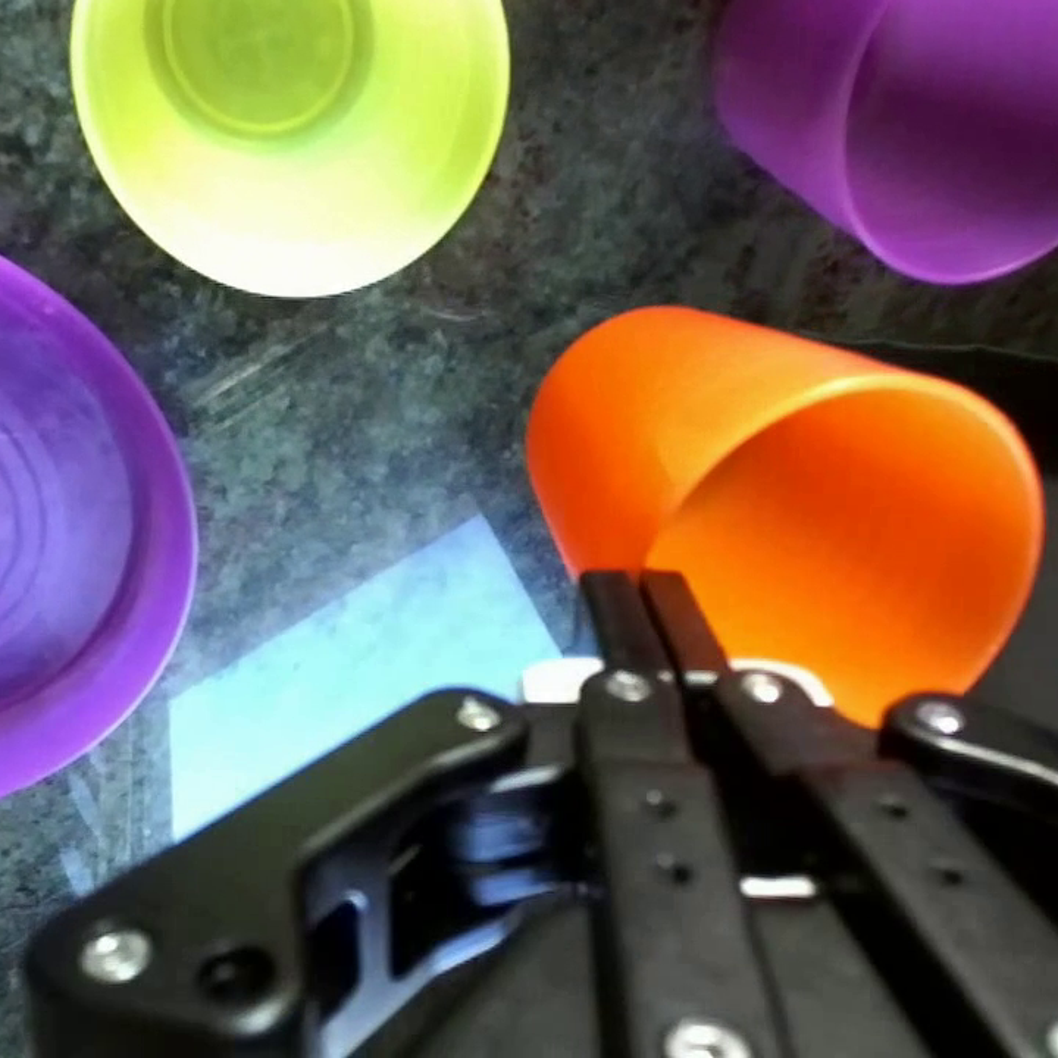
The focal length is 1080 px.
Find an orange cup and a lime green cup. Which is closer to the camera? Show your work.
Orange cup: pixel (644, 420), depth ~ 18.4 cm
Lime green cup: pixel (290, 191), depth ~ 25.4 cm
Compare the depths: 18.4 < 25.4
Closer to the camera: orange cup
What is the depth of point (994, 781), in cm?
11.1
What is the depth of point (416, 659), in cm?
36.5
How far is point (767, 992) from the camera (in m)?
0.073
